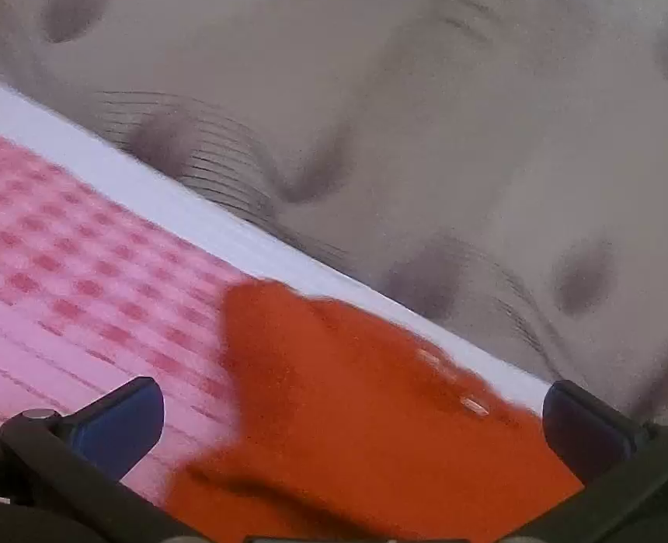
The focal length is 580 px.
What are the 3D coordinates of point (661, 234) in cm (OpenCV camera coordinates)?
(29.8, -3.2, 47.0)

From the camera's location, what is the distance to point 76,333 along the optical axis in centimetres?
23.3

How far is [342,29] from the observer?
0.425 m

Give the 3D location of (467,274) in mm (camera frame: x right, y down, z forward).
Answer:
(114, 3, 487)

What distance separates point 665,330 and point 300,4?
17.62 inches

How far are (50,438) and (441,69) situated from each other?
41.3 cm

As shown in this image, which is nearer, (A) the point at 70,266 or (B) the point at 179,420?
(B) the point at 179,420

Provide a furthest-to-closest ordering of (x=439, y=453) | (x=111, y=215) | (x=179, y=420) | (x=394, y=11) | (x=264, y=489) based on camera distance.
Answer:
(x=394, y=11)
(x=111, y=215)
(x=439, y=453)
(x=179, y=420)
(x=264, y=489)

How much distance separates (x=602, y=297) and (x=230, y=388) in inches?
14.71

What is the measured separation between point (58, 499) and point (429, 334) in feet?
1.366

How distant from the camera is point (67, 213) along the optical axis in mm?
318

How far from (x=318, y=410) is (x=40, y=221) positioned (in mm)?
186

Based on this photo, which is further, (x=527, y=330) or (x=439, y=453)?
(x=527, y=330)

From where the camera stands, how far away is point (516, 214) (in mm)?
469

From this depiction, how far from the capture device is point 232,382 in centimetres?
26.7

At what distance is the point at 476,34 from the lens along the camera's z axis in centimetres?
42.1

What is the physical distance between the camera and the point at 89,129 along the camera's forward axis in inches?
18.21

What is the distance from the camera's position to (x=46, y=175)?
0.342 meters

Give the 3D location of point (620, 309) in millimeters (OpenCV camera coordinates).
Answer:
(266, 38, 495)

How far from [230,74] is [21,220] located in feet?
0.734

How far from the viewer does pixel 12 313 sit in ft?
0.710

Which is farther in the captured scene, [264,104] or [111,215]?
[264,104]

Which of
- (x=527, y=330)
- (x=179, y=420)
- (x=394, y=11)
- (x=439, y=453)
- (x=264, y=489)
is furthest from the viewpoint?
(x=527, y=330)
